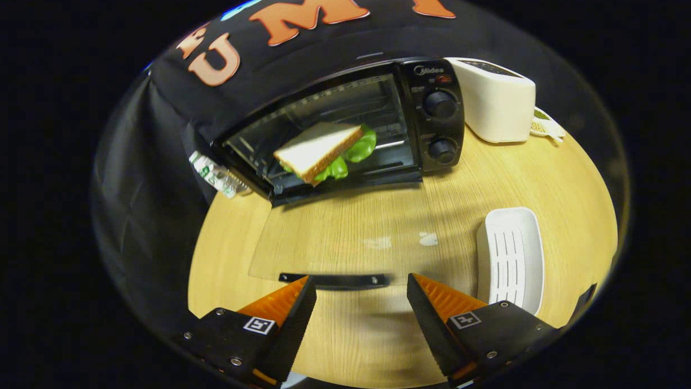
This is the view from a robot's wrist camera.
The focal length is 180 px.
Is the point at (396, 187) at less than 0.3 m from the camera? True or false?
True

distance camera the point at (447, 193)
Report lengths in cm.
~21.9 cm

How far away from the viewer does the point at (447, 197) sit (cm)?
~21.5 cm

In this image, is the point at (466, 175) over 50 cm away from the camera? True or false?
False

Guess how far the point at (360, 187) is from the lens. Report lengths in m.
~0.253 m

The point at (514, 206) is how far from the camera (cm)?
~16.7 cm

